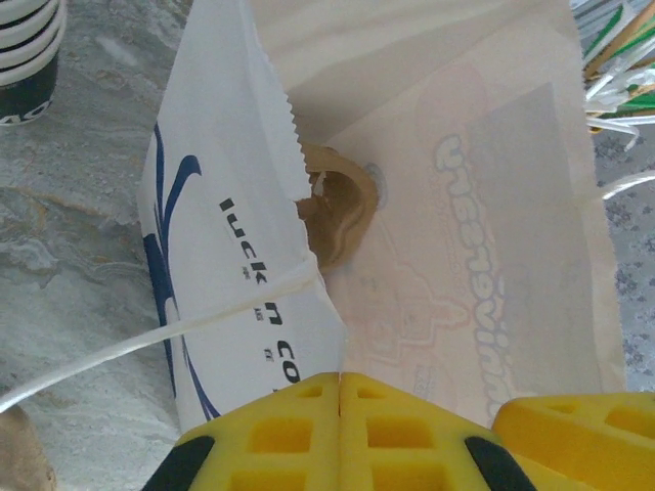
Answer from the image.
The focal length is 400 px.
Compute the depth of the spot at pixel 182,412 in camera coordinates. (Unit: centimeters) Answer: 30.4cm.
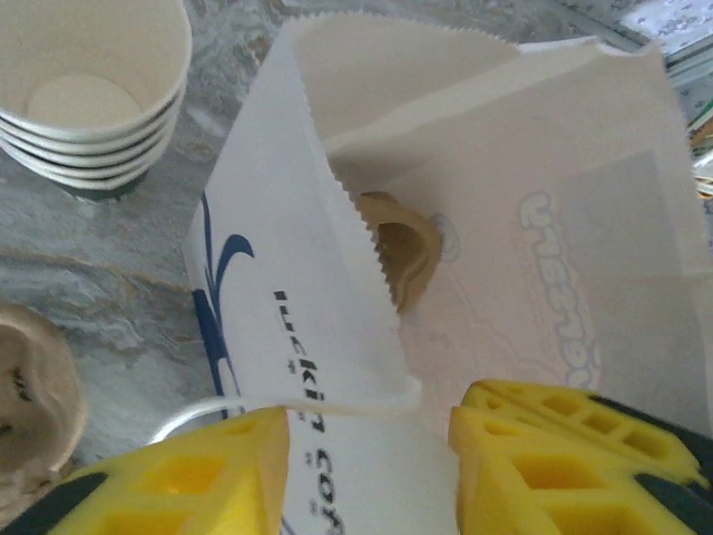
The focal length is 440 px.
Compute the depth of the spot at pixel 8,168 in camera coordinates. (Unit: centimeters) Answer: 29.3cm.
